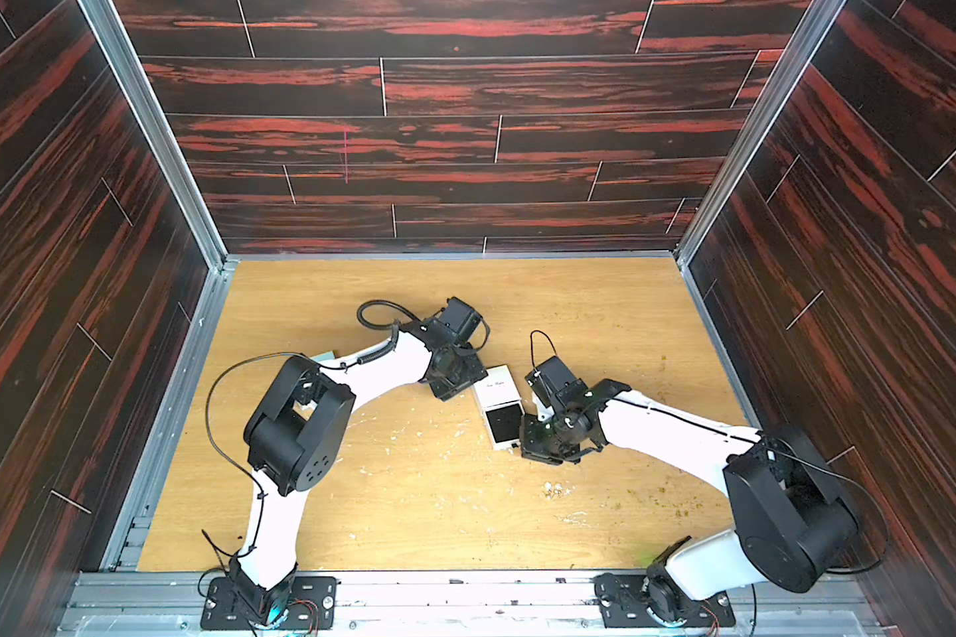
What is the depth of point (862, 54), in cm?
74.2
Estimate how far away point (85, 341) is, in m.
0.80
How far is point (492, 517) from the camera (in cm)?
84.0
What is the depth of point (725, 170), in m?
1.03
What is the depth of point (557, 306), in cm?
113.5
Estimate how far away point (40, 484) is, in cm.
70.5
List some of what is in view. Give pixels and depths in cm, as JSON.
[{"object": "aluminium front rail", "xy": [476, 615], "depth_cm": 74.9}]
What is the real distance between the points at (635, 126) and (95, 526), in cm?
122.4
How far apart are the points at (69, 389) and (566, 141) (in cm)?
99.0
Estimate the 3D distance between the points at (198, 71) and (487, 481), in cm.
91.2
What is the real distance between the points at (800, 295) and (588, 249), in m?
0.47
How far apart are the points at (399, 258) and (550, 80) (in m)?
0.53
